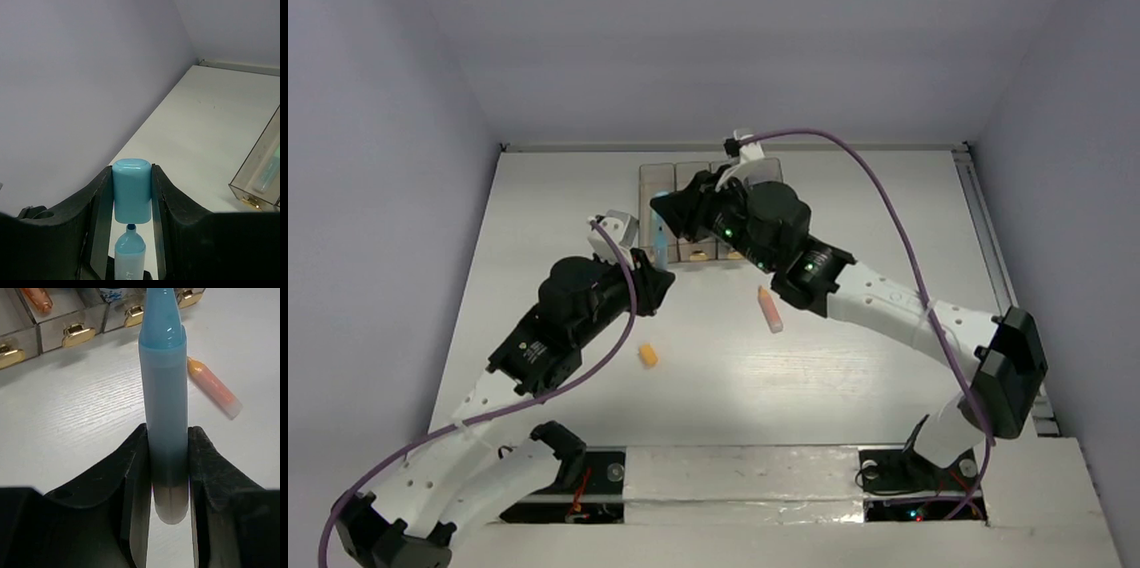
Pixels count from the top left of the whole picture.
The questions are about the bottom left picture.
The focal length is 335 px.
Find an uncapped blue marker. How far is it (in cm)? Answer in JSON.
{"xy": [163, 382], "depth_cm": 9.9}
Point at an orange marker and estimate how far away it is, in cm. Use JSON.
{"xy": [37, 295], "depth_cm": 39.7}
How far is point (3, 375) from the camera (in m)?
0.365
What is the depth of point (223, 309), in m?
0.504
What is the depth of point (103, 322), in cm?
39.5
